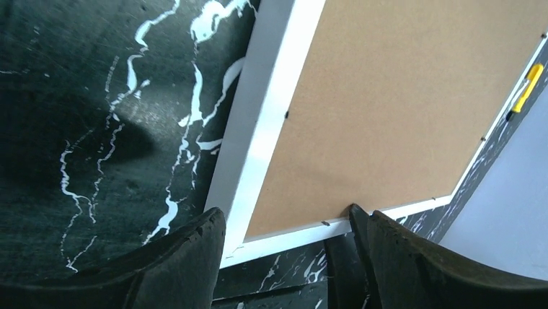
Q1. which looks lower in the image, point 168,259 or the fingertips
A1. point 168,259

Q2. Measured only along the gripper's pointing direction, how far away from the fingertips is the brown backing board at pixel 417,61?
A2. 14.9cm

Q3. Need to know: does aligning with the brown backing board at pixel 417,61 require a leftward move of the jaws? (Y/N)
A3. N

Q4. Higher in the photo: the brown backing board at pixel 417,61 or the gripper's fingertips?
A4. the brown backing board at pixel 417,61

